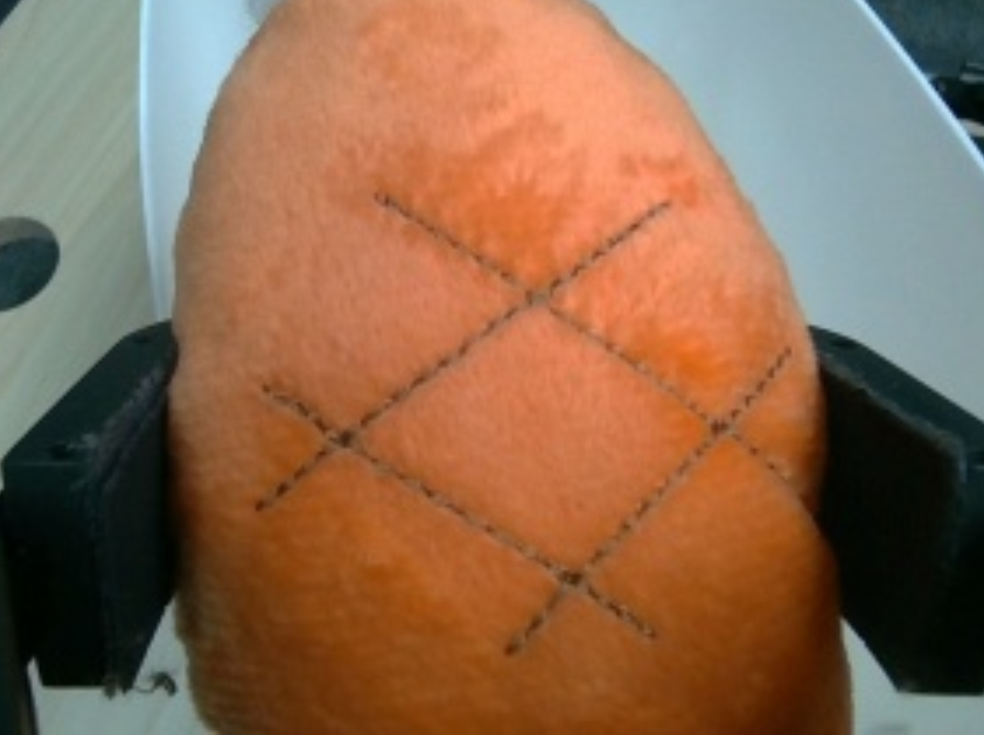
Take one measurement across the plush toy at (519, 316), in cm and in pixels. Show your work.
Actual size ≈ 6.4 cm
Endpoints: (173, 316), (800, 316)
Size in the image = 800 - 173 = 627 px
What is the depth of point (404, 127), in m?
0.071
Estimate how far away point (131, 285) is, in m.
0.331
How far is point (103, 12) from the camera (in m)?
0.398
